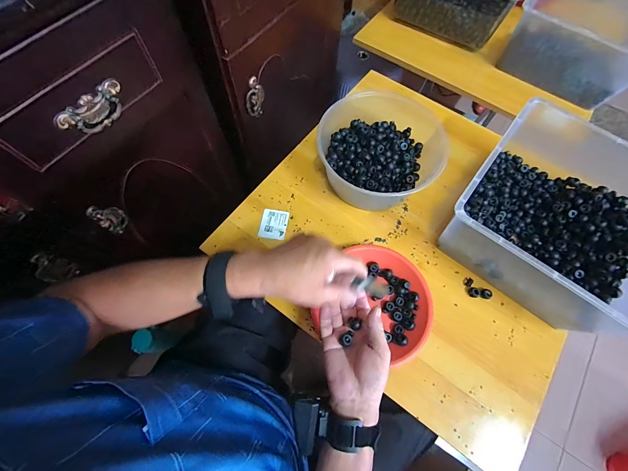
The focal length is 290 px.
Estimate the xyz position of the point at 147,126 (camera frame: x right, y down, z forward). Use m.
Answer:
(-0.277, -0.181, 0.477)

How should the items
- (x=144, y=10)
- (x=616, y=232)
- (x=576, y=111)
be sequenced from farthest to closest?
(x=576, y=111), (x=616, y=232), (x=144, y=10)

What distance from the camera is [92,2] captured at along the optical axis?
31.4 centimetres

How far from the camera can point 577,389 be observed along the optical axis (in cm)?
85.8

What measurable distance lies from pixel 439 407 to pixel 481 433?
6.5 centimetres

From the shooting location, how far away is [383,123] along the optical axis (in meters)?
0.566

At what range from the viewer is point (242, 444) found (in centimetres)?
32.2

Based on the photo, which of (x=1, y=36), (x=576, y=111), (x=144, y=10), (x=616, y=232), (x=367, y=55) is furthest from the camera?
(x=367, y=55)

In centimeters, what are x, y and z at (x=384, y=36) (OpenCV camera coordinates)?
(19.1, -54.0, 77.7)

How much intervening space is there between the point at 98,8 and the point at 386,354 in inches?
20.83

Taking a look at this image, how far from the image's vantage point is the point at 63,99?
0.342 meters

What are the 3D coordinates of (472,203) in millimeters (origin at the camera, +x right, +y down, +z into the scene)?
(281, -56, 507)

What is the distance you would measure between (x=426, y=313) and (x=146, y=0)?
23.41 inches

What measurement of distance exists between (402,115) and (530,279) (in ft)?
1.219

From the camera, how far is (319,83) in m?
0.754

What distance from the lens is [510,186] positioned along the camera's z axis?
0.541 m

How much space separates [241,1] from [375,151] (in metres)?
0.313

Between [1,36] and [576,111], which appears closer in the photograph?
[1,36]

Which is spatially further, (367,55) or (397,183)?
(367,55)

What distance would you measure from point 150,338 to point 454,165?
0.823 m

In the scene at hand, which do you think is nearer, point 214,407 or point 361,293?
point 214,407

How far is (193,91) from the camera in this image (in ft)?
1.684

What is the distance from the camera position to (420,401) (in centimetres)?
43.9
